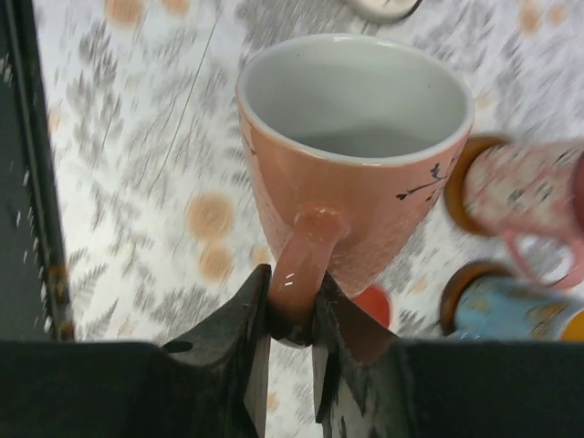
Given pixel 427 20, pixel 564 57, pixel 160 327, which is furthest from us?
pixel 564 57

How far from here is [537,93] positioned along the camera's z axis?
1.425 feet

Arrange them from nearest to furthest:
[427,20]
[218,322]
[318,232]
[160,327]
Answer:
[218,322] < [318,232] < [160,327] < [427,20]

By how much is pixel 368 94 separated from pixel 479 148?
28.6 cm

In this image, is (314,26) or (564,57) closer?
(314,26)

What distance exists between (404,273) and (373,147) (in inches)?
10.15

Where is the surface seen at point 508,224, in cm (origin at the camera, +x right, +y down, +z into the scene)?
(19.9, 0.5, 35.9)

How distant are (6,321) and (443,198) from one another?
1.315 feet

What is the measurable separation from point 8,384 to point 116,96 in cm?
31.7

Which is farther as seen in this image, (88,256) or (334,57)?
(88,256)

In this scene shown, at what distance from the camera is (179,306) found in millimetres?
336

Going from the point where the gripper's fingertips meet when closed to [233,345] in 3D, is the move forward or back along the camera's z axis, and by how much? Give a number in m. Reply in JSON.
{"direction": "back", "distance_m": 0.075}

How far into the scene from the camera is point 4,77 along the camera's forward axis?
28.2 cm

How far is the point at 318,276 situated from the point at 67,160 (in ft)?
0.87

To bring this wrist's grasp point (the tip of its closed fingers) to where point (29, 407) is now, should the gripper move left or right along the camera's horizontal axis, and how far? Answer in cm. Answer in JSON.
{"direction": "left", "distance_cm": 2.0}

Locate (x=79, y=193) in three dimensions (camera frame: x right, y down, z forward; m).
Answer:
(-0.164, -0.019, 0.305)

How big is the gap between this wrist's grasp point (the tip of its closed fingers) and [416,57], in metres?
0.10

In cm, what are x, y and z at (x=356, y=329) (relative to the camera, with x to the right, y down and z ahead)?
(1.4, 2.3, 8.3)

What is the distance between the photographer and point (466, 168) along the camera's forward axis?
0.40 m

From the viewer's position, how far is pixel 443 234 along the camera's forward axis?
41.2cm

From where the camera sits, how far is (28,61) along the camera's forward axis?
0.29 metres

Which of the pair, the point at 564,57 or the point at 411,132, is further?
the point at 564,57

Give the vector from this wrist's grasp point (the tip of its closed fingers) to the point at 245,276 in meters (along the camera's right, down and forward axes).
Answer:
(-0.041, 0.032, 0.202)

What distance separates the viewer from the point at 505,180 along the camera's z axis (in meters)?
0.35

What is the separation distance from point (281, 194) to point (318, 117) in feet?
0.18

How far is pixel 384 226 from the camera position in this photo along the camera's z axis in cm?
13.0

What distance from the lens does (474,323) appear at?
1.255ft
